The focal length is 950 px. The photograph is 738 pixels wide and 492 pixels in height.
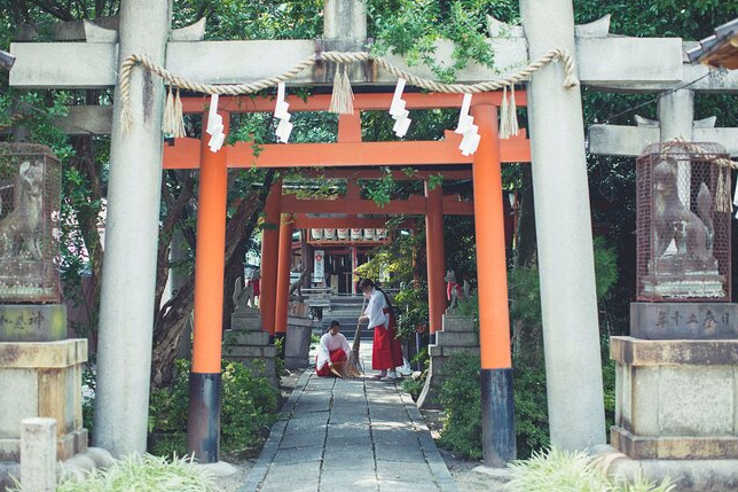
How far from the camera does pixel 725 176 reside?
25.8 ft

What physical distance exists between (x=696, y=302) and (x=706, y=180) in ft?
3.93

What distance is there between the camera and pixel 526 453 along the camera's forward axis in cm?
933

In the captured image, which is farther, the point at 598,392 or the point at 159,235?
the point at 159,235

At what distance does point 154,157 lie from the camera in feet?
27.6

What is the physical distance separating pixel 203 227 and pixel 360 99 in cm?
197

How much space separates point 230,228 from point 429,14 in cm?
394

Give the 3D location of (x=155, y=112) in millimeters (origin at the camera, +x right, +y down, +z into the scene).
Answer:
(-1897, -1180, 8462)

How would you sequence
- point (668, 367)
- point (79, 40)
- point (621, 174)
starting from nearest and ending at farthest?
point (668, 367) → point (79, 40) → point (621, 174)

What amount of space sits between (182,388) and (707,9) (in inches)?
275

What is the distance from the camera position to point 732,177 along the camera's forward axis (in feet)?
39.7

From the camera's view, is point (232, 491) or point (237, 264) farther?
point (237, 264)

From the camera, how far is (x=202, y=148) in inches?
356

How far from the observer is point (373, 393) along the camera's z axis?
14410 millimetres

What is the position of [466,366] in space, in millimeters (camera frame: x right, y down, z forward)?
(1077, 1322, 10475)

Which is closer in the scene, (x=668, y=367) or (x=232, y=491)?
(x=668, y=367)

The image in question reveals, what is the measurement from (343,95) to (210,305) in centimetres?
232

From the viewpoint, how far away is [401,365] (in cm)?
1720

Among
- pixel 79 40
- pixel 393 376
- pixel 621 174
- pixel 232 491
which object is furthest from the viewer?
pixel 393 376

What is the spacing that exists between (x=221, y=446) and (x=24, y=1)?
516 centimetres

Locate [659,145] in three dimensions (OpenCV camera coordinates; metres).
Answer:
(2.28, -0.79, 7.48)

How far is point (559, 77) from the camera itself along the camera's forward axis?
8.51 m

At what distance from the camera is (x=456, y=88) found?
27.4ft
